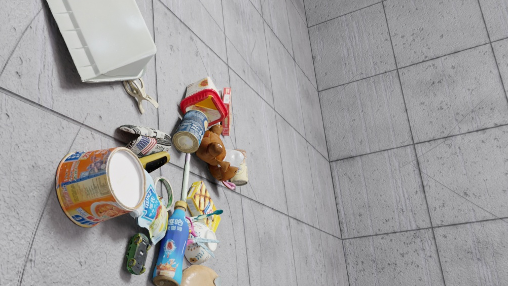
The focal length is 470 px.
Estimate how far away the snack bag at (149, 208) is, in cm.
100.7
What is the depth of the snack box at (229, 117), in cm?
152.1
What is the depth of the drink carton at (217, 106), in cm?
148.6
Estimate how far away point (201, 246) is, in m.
1.190
